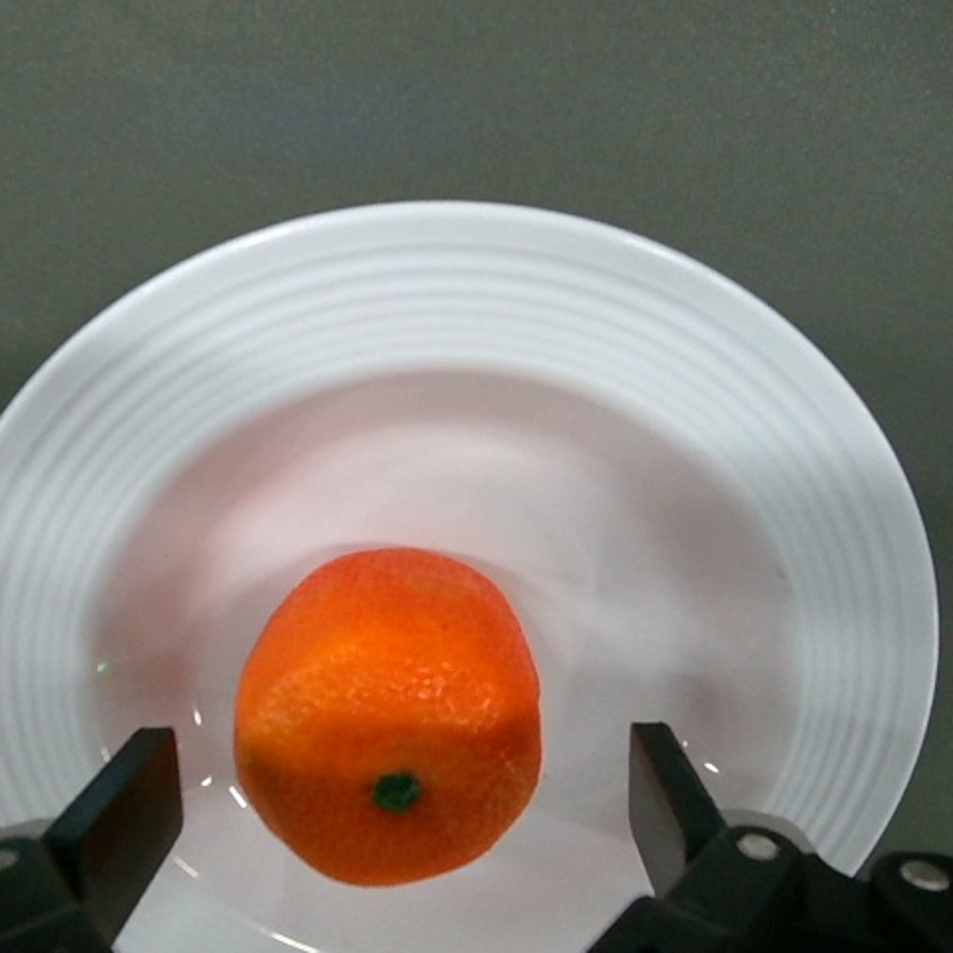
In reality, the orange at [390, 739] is 2 inches wide.
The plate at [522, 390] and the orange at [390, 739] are 3 inches apart.
